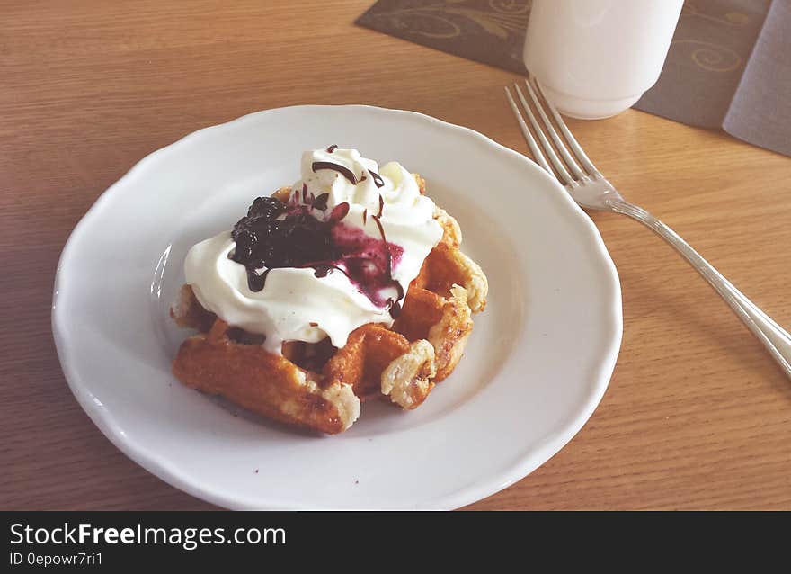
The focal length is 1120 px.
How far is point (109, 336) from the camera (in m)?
0.400
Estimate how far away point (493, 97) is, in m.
0.562
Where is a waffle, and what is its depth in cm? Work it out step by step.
Pixel: (349, 367)
Endpoints: (184, 383), (484, 305)
Apparent size = sqrt((484 - 184)^2 + (383 - 305)^2) = 310 px
Actual size: about 10.9 cm
Distance = focal length * actual size / apparent size = 1120 * 10.9 / 310 = 39.4 cm
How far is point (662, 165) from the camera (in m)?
0.523
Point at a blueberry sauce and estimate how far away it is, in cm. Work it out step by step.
Pixel: (316, 246)
Endpoints: (237, 222), (403, 289)
Apparent size = sqrt((403 - 237)^2 + (289 - 222)^2) = 179 px
Actual size: about 6.5 cm
Distance = focal length * actual size / apparent size = 1120 * 6.5 / 179 = 40.7 cm
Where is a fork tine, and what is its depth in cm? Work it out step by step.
Pixel: (545, 140)
Endpoints: (514, 84), (568, 184)
Apparent size = sqrt((568 - 514)^2 + (184 - 84)^2) = 114 px
Actual size: about 5.2 cm
Distance = focal length * actual size / apparent size = 1120 * 5.2 / 114 = 51.1 cm
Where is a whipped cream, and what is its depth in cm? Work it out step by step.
Pixel: (333, 290)
Endpoints: (222, 318), (418, 192)
Apparent size = sqrt((418 - 222)^2 + (318 - 192)^2) = 233 px
Actual size: about 8.4 cm
Distance = focal length * actual size / apparent size = 1120 * 8.4 / 233 = 40.4 cm
